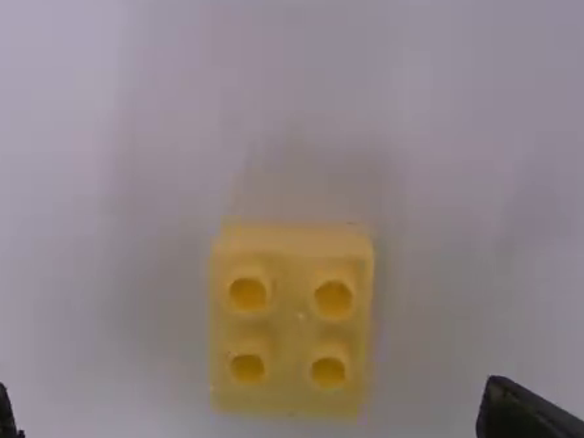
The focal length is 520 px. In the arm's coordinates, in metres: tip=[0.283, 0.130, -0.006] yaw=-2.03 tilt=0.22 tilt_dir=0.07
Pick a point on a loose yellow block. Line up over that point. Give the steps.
Loose yellow block: pixel (292, 321)
Where the gripper would land: (251, 382)
Error right in the image: about 0.008 m
Error up in the image: about 0.014 m
Image right, in the arm's axes = (cos(yaw), sin(yaw)) = (cos(-2.03), sin(-2.03)) = (-0.443, -0.896)
Image up, in the arm's axes = (-sin(yaw), cos(yaw)) = (0.896, -0.443)
Move = error right * image right + error up * image up = 0.008 * (-0.443, -0.896) + 0.014 * (0.896, -0.443) = (0.009, -0.013) m
New position = tip + move = (0.283, 0.130) + (0.009, -0.013) = (0.292, 0.117) m
Length of the move = sqrt(0.009^2 + (-0.013)^2) = 0.016 m
Already lined up (within 0.02 m)? 0.016 < 0.02, so yes
